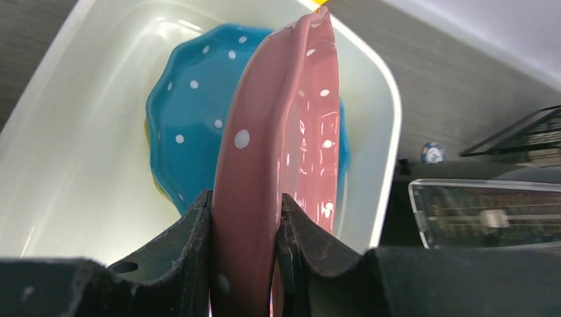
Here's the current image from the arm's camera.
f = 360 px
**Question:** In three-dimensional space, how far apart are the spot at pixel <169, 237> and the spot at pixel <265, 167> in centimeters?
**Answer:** 3.4

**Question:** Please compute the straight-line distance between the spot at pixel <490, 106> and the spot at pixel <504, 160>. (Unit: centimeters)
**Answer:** 11.2

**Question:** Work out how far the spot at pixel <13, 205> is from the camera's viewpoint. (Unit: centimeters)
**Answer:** 22.5

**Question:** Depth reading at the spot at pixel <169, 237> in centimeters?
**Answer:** 9.2

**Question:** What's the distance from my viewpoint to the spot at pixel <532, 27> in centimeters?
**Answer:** 53.7

